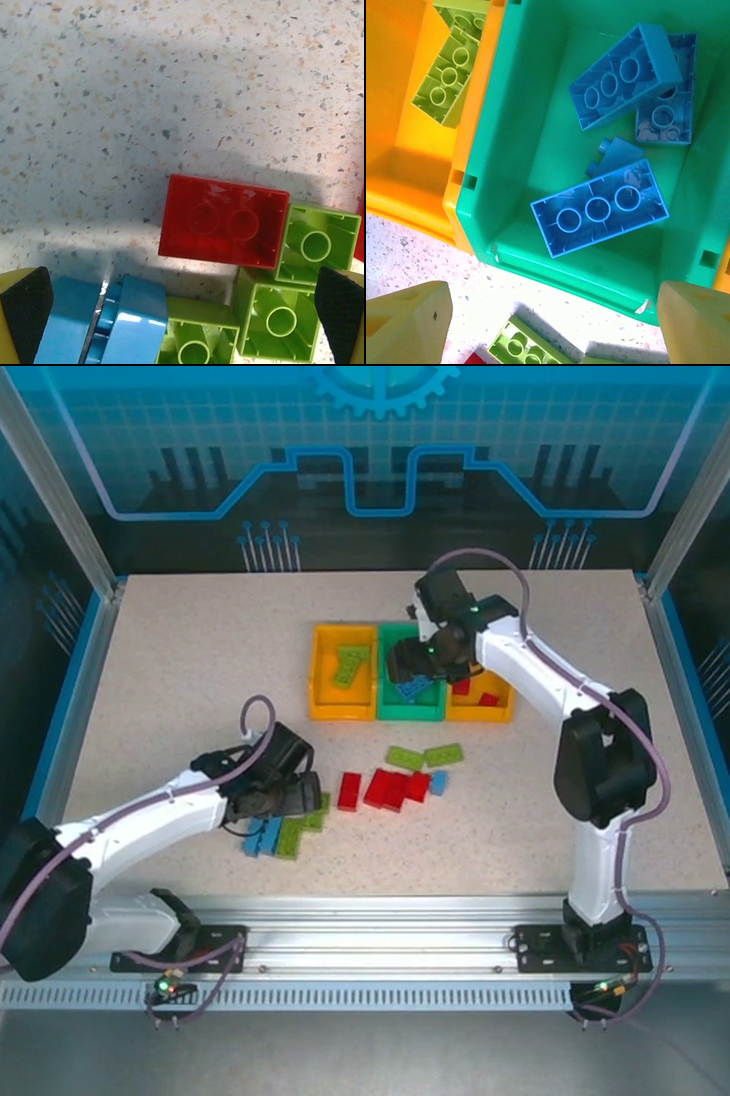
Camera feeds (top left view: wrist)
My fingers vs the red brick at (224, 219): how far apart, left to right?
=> right 1.6 centimeters
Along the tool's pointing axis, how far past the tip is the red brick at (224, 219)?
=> 3.5 centimeters
